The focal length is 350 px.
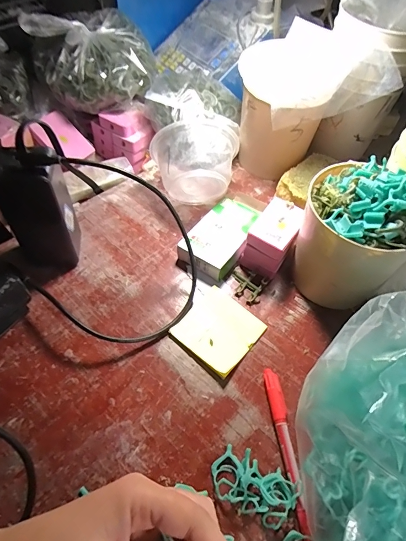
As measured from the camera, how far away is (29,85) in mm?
497

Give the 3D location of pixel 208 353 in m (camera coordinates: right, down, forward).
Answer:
(0.005, 0.084, 0.355)

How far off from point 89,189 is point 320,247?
31.8cm

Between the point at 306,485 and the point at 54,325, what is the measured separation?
0.274m

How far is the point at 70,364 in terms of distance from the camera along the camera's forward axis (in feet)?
1.122

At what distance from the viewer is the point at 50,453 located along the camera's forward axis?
0.296 m

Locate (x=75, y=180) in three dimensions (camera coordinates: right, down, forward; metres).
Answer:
(-0.177, -0.125, 0.485)

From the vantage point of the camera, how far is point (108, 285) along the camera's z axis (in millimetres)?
396

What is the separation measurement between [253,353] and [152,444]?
0.128 metres

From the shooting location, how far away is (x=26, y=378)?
0.331m

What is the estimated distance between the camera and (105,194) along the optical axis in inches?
18.77

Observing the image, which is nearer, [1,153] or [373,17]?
[1,153]

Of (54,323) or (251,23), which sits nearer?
(54,323)

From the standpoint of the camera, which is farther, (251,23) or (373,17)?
(251,23)

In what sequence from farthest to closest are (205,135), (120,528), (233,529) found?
1. (205,135)
2. (233,529)
3. (120,528)

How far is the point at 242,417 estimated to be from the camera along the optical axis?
322 mm

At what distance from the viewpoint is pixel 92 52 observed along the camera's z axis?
1.500ft

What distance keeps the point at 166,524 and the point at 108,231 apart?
328 millimetres

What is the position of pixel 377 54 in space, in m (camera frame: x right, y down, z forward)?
(0.197, -0.243, 0.394)

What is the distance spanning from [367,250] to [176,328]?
19.7cm

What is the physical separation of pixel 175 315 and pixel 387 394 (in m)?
0.224

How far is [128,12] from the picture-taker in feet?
1.765

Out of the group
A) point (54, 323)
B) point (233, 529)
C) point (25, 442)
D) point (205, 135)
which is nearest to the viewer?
point (233, 529)
